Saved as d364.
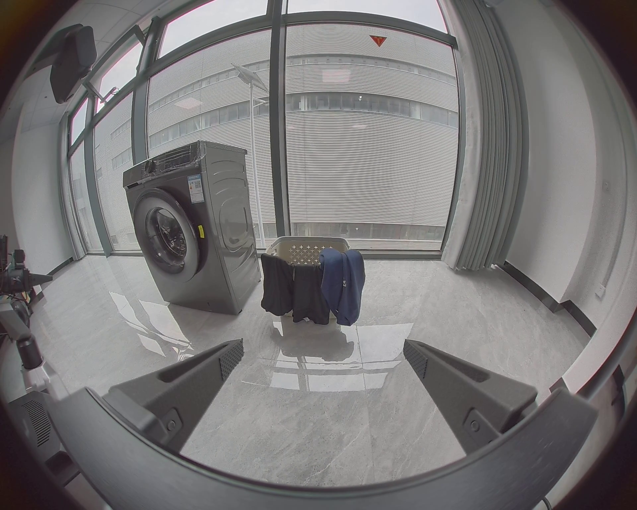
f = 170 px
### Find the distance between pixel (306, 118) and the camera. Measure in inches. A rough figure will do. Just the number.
42

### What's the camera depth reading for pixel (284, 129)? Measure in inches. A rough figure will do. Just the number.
43

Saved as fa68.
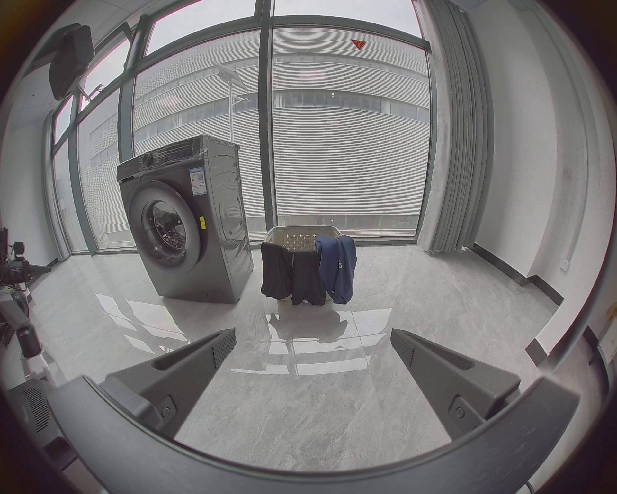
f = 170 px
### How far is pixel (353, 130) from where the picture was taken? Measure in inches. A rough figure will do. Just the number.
46

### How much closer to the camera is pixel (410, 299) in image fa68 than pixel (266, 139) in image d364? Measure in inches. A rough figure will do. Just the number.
10

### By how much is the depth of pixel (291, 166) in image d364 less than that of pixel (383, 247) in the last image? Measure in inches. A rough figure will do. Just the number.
11

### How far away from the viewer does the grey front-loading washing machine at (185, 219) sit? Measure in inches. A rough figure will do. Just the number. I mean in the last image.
24

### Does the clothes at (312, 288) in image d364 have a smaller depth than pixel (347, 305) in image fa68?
Yes

